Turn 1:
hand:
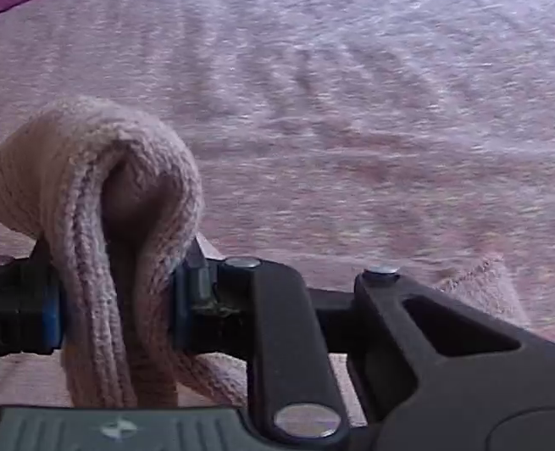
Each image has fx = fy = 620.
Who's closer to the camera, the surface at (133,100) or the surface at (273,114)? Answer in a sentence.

For the surface at (133,100) versus the surface at (273,114), closer to the camera is the surface at (273,114).

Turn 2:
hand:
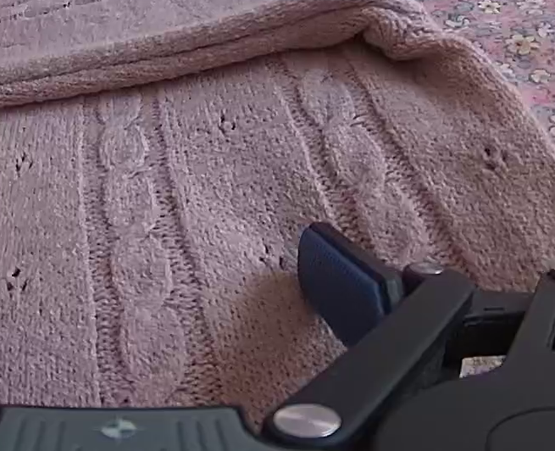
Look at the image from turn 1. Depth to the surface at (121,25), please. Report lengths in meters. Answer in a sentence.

The picture puts the surface at (121,25) at a depth of 0.784 metres.

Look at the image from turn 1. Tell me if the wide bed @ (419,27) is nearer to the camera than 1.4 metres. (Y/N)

Y

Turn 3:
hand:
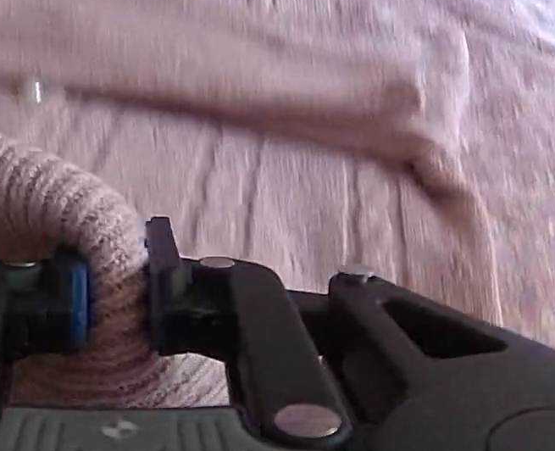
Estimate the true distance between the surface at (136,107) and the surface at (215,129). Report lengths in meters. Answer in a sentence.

The real-world distance between the surface at (136,107) and the surface at (215,129) is approximately 0.045 metres.

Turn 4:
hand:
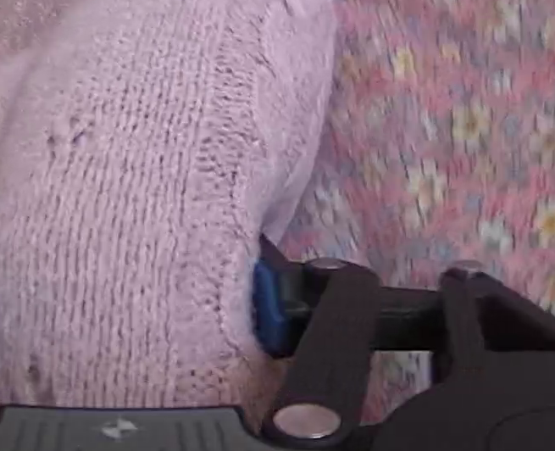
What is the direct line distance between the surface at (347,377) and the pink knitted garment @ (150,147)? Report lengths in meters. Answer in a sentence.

In the real scene, the surface at (347,377) and the pink knitted garment @ (150,147) are separated by 0.064 metres, point to point.

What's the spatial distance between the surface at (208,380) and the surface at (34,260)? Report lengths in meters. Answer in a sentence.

As the crow flies, the surface at (208,380) to the surface at (34,260) is 0.038 metres.

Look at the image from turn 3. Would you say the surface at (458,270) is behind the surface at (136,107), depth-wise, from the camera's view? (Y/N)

N

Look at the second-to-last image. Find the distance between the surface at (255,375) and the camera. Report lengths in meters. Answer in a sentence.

The surface at (255,375) lies at roughly 0.071 metres from the camera.

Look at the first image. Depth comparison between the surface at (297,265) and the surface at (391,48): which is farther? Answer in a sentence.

When the surface at (297,265) and the surface at (391,48) are compared by camera distance, the farther is the surface at (391,48).

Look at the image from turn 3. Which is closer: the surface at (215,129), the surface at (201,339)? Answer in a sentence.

Of the two, the surface at (215,129) and the surface at (201,339), the one nearest the camera is the surface at (201,339).

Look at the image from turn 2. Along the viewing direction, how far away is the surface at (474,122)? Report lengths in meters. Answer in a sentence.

The estimated depth of the surface at (474,122) from the camera is 0.182 metres.

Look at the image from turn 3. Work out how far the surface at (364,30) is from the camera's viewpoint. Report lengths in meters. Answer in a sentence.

The picture puts the surface at (364,30) at a depth of 0.434 metres.

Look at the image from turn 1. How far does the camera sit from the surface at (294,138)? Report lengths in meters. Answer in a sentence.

From where the picture was taken, the surface at (294,138) is about 0.479 metres away.

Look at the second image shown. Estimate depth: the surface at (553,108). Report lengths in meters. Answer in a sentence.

From the lens, the surface at (553,108) is about 0.186 metres away.

